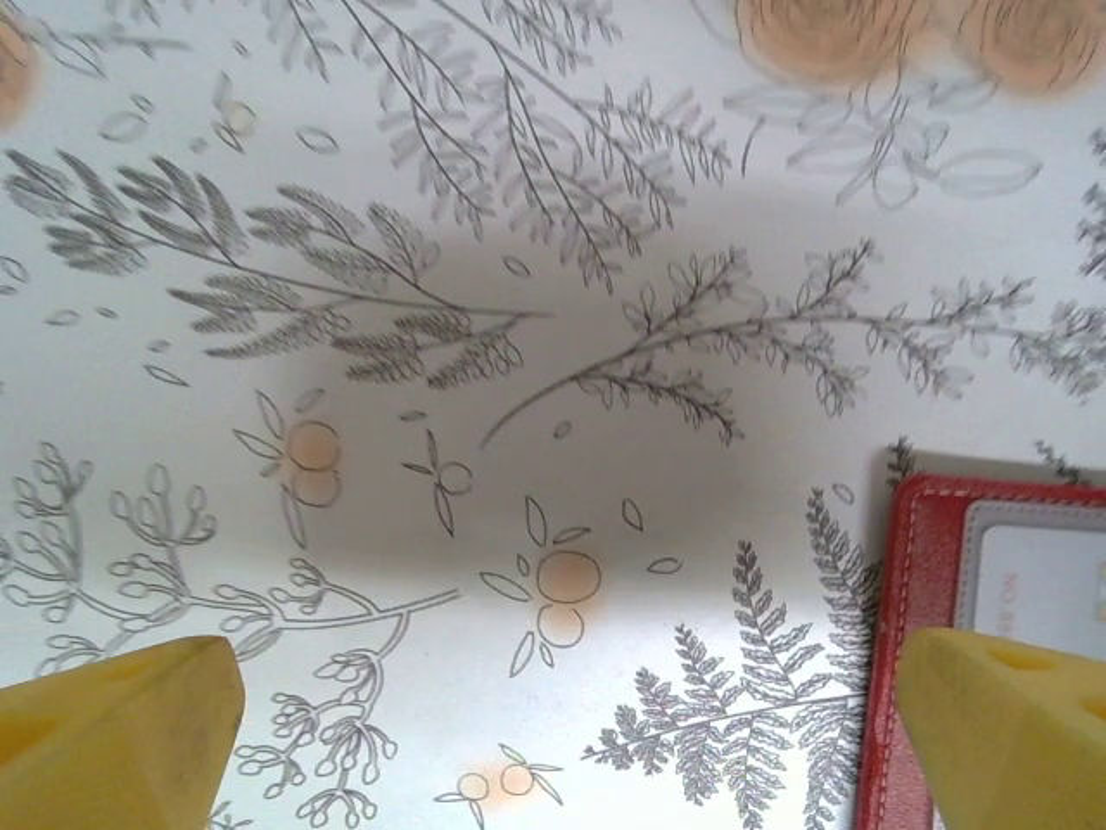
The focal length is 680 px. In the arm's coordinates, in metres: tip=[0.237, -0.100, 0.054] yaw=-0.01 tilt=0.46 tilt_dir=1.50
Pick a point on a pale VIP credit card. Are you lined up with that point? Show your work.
Pale VIP credit card: at (1030, 587)
Spot straight below the gripper: (564, 586)
Offset right in the image ≈ 0.090 m
Offset up in the image ≈ 0.000 m
Image right, in the arm's axes = (cos(yaw), sin(yaw)) = (cos(-0.01), sin(-0.01)) = (1.000, -0.010)
Image up, in the arm's axes = (-sin(yaw), cos(yaw)) = (0.010, 1.000)
Move = offset right · image right + offset up · image up = 0.090 · (1.000, -0.010) + 0.000 · (0.010, 1.000) = (0.090, -0.001) m
Target = tip + move = (0.237, -0.100) + (0.090, -0.001) = (0.327, -0.101) m
Distance to move = √(0.090² + (-0.001)²) = 0.090 m
Lined up (within 0.02 m)? 0.090 ≥ 0.02, so no
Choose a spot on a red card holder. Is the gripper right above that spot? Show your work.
Red card holder: at (930, 505)
Spot straight below the gripper: (564, 586)
Offset right in the image ≈ 0.072 m
Offset up in the image ≈ 0.016 m
Image right, in the arm's axes = (cos(yaw), sin(yaw)) = (cos(-0.01), sin(-0.01)) = (1.000, -0.010)
Image up, in the arm's axes = (-sin(yaw), cos(yaw)) = (0.010, 1.000)
Move = offset right · image right + offset up · image up = 0.072 · (1.000, -0.010) + 0.016 · (0.010, 1.000) = (0.072, 0.015) m
Target = tip + move = (0.237, -0.100) + (0.072, 0.015) = (0.309, -0.085) m
Distance to move = √(0.072² + 0.015²) = 0.074 m
Lined up (within 0.02 m)? 0.074 ≥ 0.02, so no
